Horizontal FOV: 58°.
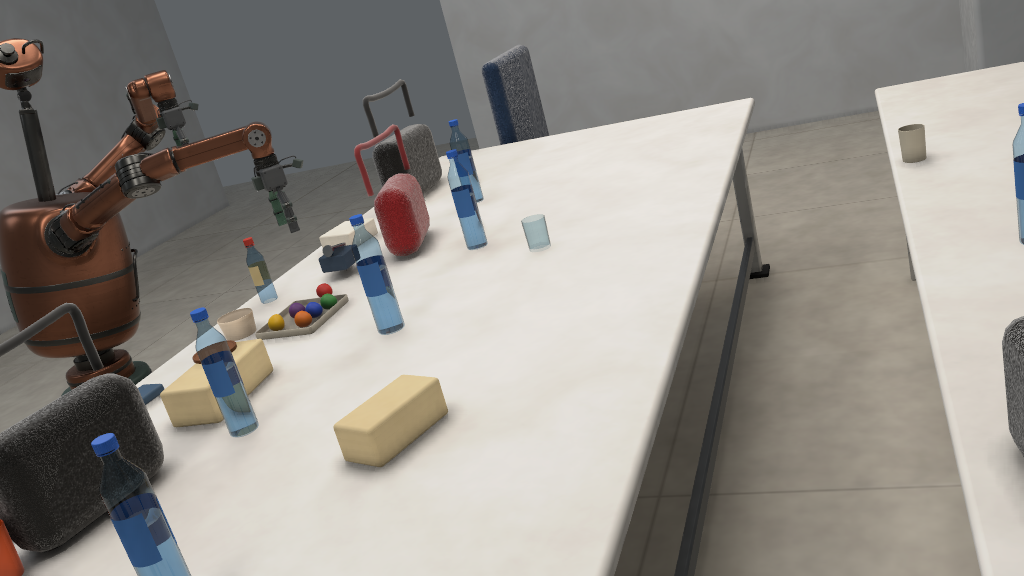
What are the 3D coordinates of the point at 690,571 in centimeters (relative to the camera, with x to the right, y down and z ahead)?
(40.0, 63.5, 207.9)

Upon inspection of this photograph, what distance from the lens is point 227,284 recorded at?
6087mm

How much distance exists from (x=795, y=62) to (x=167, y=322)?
169.58 inches

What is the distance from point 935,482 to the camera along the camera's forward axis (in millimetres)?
2404

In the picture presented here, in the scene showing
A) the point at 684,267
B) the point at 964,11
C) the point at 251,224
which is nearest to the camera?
the point at 684,267

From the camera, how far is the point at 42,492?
1620mm

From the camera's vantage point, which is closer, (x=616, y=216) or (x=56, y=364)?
(x=616, y=216)

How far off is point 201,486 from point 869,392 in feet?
6.694

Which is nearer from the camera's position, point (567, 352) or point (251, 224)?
point (567, 352)

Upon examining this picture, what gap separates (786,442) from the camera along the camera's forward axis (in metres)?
2.747

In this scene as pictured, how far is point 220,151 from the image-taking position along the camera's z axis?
100.26 inches

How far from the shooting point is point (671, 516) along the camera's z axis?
8.372ft

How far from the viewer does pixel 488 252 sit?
8.892 ft

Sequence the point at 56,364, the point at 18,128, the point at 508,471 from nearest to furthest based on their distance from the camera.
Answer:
the point at 508,471
the point at 56,364
the point at 18,128

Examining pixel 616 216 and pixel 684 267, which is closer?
pixel 684 267

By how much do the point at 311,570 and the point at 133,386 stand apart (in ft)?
2.074

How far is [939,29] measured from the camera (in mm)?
5754

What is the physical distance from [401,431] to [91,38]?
6960 mm

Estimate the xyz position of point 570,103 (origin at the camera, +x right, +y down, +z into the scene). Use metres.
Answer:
(0.418, -1.318, 6.634)

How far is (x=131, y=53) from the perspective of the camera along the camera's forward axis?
784.7cm

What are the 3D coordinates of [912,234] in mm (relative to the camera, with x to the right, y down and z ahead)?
(879, -117, 2038)

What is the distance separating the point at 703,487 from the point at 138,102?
213.3 cm

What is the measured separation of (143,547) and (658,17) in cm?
557.0
